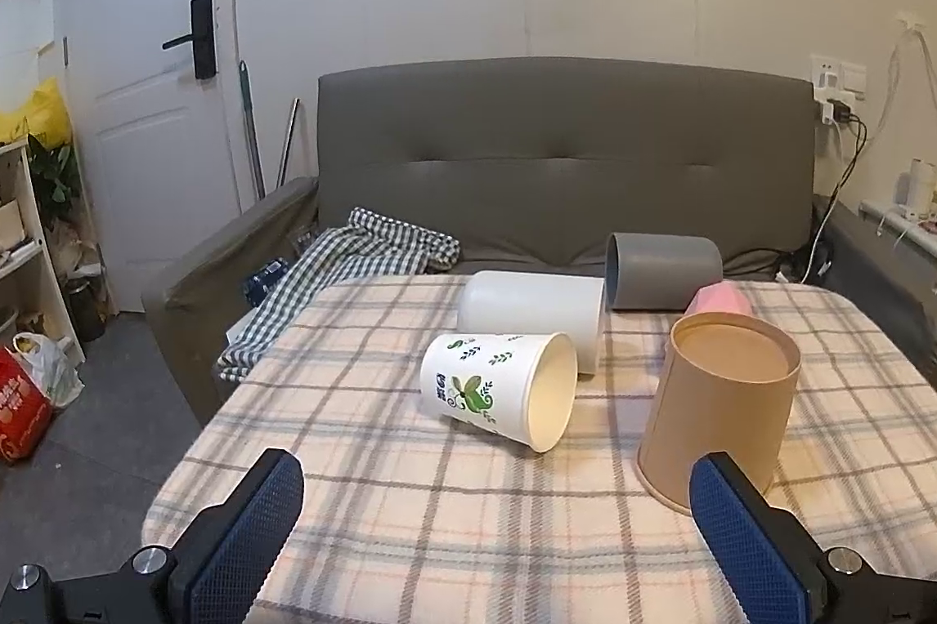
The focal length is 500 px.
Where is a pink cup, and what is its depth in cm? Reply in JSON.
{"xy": [719, 299], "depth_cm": 34.8}
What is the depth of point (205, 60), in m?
1.118
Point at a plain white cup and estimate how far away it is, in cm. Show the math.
Position in the image: (531, 313)
Edge pixels: (458, 310), (603, 327)
Size in pixels = √((603 - 458)² + (327 - 310)²) = 146 px
Actual size ≈ 10.2 cm
Distance from the camera = focal length · actual size / size in pixels = 500 · 10.2 / 146 = 34.9 cm
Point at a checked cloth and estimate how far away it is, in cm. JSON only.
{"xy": [349, 264], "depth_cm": 94.7}
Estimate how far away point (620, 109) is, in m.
0.966
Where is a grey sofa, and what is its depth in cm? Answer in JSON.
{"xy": [562, 164], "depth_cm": 102.2}
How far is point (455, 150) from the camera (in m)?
1.052
